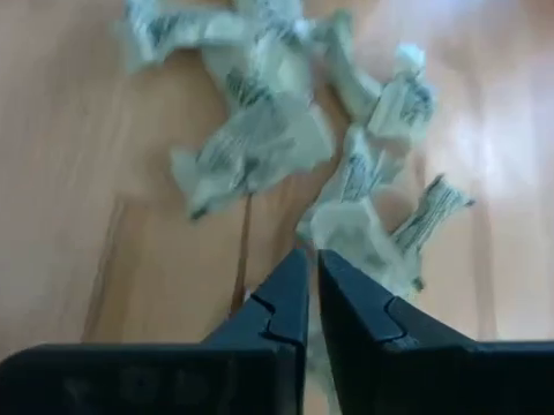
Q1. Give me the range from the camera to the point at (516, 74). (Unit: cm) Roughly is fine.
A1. About 23 cm

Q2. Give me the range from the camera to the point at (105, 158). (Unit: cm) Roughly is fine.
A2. About 12 cm

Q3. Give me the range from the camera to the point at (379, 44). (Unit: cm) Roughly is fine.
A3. About 19 cm

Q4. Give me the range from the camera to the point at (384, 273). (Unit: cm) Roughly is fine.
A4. About 15 cm

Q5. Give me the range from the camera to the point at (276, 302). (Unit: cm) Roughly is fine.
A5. About 7 cm

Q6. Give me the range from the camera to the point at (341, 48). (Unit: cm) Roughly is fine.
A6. About 15 cm

